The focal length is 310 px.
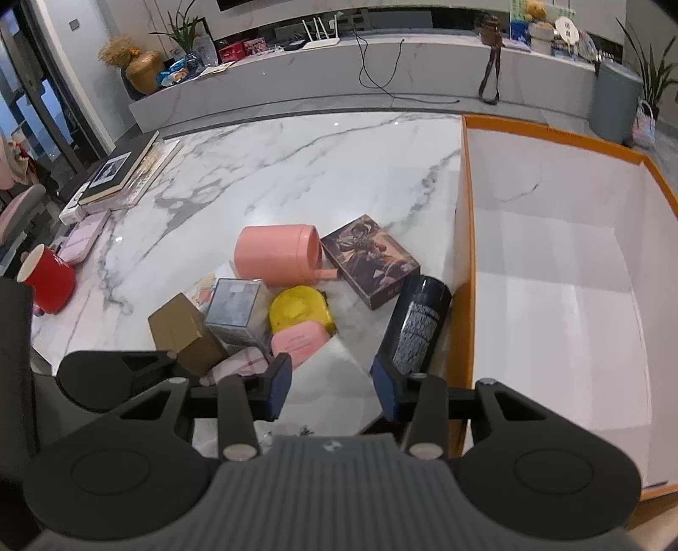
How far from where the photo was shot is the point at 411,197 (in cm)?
35.4

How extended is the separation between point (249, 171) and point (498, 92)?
146.1cm

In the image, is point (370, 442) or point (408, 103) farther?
point (408, 103)

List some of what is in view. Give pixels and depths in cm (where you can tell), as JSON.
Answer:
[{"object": "brown carton", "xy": [187, 331], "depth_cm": 23.5}, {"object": "dark blue can", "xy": [418, 322], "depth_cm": 23.0}, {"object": "orange box", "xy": [464, 297]}, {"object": "red mug", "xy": [49, 282]}, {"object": "blue-grey box", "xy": [237, 310], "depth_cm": 25.4}]

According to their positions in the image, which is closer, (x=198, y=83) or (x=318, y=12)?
(x=318, y=12)

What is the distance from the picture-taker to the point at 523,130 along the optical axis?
0.226m

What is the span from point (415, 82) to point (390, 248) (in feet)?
4.912

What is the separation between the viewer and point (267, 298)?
0.273 m

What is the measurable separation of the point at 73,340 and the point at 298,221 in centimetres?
36.9

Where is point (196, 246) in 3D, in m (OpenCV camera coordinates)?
(-0.177, -0.050, 0.382)

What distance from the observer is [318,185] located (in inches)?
15.81

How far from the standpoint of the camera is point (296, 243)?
0.274 meters

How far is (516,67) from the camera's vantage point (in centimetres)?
107.5

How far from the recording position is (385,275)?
0.270 m

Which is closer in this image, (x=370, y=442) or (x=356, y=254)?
(x=370, y=442)

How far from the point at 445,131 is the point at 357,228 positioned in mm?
267

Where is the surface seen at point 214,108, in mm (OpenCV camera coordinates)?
(-785, -1165, 1755)

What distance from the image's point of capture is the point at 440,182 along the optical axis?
363mm
